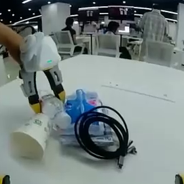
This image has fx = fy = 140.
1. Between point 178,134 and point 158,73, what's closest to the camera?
point 178,134
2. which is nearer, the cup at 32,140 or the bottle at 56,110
cup
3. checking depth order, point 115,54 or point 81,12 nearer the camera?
point 115,54
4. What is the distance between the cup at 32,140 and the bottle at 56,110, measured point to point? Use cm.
10.5
